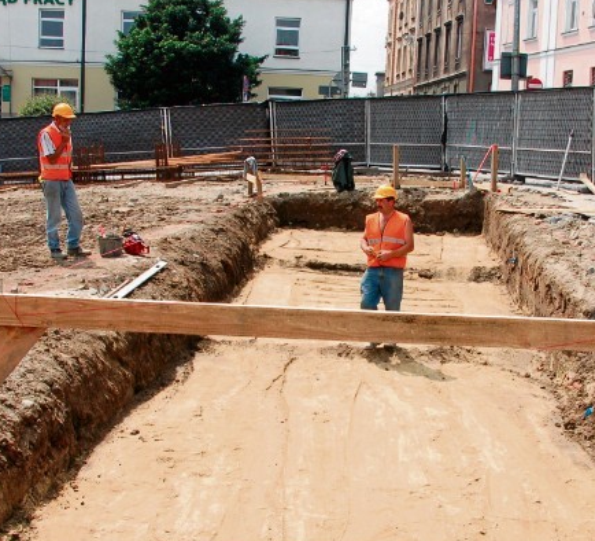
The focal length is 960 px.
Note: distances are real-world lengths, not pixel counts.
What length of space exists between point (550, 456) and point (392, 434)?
1340 mm

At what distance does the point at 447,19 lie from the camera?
48994 millimetres

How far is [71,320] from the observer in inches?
164

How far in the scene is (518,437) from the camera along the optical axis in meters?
8.20

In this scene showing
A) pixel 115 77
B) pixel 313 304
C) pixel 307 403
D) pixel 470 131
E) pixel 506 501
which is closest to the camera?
pixel 506 501

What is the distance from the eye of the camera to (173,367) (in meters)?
9.82

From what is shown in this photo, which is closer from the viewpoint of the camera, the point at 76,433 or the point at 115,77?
the point at 76,433

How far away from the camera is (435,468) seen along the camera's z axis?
24.4 ft

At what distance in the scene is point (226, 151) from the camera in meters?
24.6

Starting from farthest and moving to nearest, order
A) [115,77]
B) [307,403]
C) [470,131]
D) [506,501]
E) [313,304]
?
[115,77], [470,131], [313,304], [307,403], [506,501]

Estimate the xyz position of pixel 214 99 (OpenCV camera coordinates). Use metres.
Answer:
(-3.12, -6.46, 36.90)

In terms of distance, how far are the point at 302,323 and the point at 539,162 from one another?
1638 cm

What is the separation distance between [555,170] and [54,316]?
16.3 metres

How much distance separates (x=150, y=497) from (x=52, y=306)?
291cm

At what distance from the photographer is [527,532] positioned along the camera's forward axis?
20.7ft

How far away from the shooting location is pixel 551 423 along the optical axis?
8586 mm

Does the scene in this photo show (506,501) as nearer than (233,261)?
Yes

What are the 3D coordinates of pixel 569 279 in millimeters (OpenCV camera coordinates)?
(3139, 100, 10907)

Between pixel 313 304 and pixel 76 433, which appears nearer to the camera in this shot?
pixel 76 433

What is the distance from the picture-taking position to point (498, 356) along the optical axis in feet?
35.0

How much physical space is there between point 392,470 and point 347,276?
7.82 metres

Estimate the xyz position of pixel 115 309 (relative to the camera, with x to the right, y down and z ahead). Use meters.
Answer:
(-0.79, 0.17, 4.23)

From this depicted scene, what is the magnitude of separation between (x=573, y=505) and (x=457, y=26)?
4279cm
